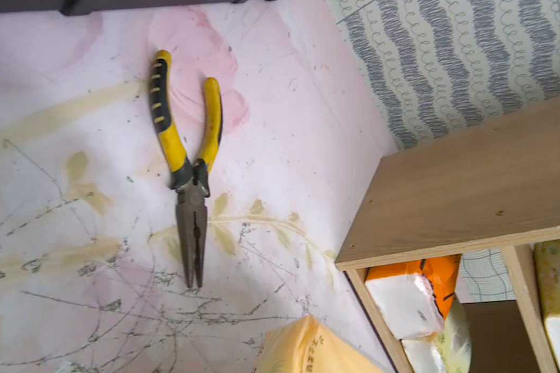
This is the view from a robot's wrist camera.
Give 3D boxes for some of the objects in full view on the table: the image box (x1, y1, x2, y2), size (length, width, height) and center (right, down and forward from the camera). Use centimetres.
1. yellow black pliers: [149, 50, 223, 288]; [15.4, 4.1, 1.6]; [-6.9, -1.0, 26.8] cm

